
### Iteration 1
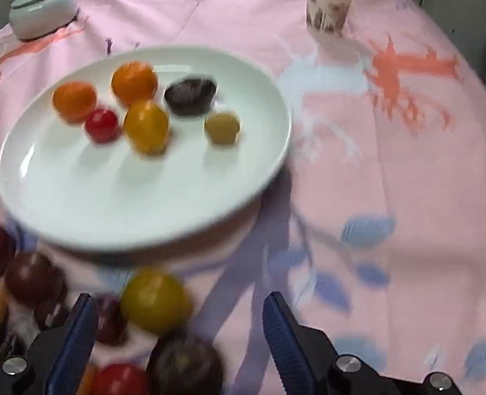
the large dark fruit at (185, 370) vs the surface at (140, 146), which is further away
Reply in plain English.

The farther one is the surface at (140, 146).

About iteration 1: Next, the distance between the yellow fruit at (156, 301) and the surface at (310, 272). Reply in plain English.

It's about 10.1 cm.


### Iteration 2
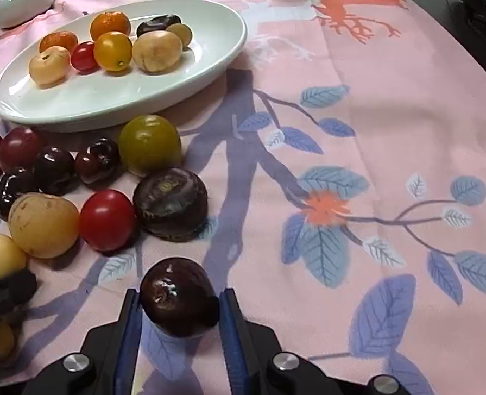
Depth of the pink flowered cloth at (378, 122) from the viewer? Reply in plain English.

About 23.5 cm.

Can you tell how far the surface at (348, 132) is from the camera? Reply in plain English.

It's 23.2 cm away.

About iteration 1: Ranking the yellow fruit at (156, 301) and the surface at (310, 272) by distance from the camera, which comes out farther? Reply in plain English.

The surface at (310, 272) lies farther out.

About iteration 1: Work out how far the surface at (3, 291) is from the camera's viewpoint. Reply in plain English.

That's 18.0 cm.


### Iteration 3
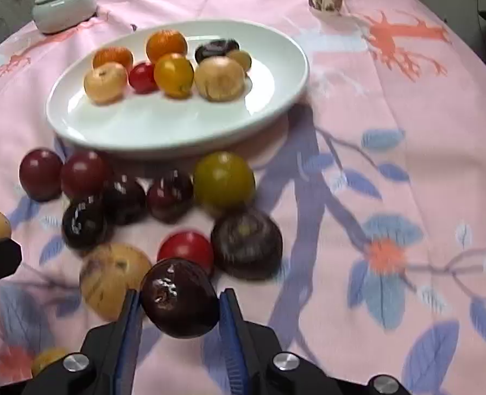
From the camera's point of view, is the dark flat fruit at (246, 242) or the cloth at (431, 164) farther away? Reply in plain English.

The cloth is more distant.

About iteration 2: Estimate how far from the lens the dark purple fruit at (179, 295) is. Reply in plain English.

11.2 cm.


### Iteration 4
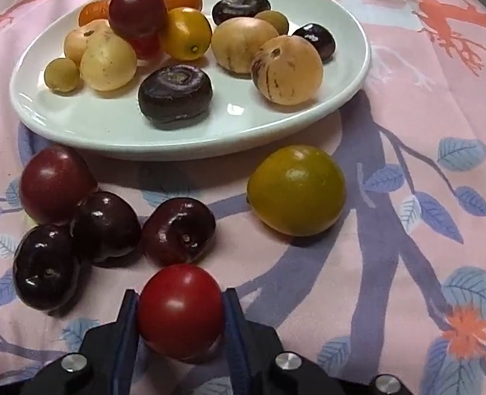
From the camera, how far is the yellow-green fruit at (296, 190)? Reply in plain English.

About 13.2 cm.

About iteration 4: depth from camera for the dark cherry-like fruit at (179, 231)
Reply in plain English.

Approximately 12.9 cm.


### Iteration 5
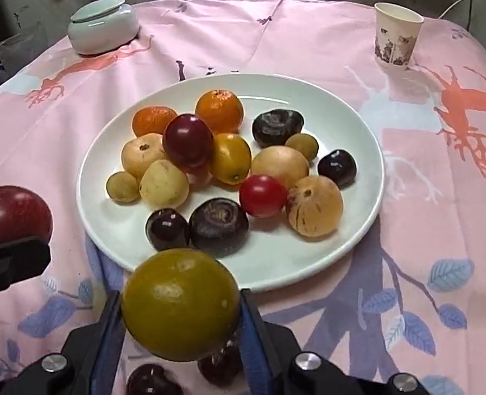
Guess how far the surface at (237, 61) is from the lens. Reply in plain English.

Approximately 44.9 cm.

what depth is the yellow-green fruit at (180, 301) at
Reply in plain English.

It's roughly 9.4 cm from the lens.

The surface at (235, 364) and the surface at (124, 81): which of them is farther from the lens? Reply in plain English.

Looks like the surface at (124, 81).

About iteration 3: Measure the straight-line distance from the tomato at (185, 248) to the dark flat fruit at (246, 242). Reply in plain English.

Straight line: 3.4 cm.

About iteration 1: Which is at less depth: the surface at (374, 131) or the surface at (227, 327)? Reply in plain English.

The surface at (227, 327), I think.

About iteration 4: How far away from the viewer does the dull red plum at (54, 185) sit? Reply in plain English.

Around 13.2 cm.

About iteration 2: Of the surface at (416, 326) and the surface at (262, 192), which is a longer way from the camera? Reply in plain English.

the surface at (262, 192)

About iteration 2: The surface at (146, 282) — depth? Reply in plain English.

Close to 11.7 cm.

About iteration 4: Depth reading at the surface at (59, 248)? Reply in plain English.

It's about 11.6 cm away.

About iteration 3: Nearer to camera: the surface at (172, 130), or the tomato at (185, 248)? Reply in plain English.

The tomato at (185, 248) is closer to the camera.

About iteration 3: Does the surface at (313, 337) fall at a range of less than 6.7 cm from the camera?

No.

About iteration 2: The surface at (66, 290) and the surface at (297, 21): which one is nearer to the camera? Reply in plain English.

I'd say the surface at (66, 290).

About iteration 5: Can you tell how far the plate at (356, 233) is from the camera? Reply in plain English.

Somewhere near 20.7 cm.

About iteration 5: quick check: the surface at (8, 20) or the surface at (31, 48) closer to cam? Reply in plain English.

Going with the surface at (31, 48).

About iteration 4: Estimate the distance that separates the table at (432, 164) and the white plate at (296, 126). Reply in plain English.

Roughly 9.2 cm.

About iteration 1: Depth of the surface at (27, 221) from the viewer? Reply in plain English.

The camera is 19.4 cm from the surface at (27, 221).

